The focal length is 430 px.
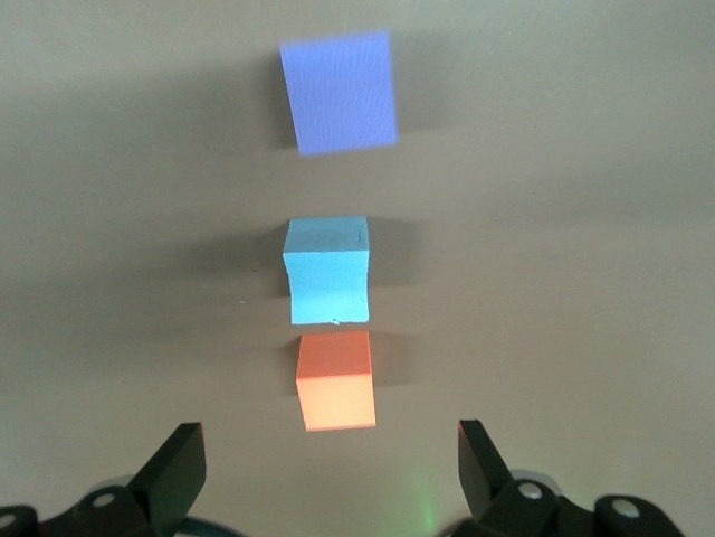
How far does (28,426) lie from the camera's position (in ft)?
1.549

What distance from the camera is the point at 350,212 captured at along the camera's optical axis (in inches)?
13.90

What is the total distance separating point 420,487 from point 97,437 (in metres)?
0.379

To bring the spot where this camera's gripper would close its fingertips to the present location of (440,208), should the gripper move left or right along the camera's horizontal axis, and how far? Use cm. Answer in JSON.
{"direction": "right", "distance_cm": 7.6}

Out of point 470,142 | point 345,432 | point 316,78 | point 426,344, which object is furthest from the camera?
point 345,432

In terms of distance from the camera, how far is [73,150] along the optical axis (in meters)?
0.327

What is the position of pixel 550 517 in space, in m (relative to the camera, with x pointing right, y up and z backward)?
(0.042, -0.054, -0.094)

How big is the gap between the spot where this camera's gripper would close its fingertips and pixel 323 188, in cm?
21.9

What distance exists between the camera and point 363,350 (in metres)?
0.391

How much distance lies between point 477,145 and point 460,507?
1.486 feet

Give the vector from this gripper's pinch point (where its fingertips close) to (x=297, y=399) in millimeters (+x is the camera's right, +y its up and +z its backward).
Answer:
(-55, -76, -290)

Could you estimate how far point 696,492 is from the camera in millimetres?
534

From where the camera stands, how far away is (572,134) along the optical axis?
1.060ft

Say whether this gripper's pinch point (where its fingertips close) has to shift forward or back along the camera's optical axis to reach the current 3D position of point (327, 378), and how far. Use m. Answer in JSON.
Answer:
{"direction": "forward", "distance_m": 0.199}

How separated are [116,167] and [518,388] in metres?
0.424

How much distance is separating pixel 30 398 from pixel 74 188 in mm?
259

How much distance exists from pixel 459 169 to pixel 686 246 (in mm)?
214

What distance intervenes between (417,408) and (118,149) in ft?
1.208

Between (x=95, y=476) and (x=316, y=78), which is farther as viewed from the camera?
(x=95, y=476)

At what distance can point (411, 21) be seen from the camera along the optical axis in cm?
28.7

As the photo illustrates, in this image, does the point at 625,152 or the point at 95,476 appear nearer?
the point at 625,152

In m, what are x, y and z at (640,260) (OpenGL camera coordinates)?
(0.245, 0.009, -0.375)

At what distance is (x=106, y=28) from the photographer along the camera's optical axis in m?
0.288

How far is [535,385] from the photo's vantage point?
44.6 centimetres

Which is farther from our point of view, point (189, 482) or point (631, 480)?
point (631, 480)

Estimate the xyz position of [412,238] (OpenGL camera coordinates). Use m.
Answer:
(0.044, 0.026, -0.365)

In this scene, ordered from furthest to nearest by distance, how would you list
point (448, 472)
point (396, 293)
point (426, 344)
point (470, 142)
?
point (448, 472), point (426, 344), point (396, 293), point (470, 142)
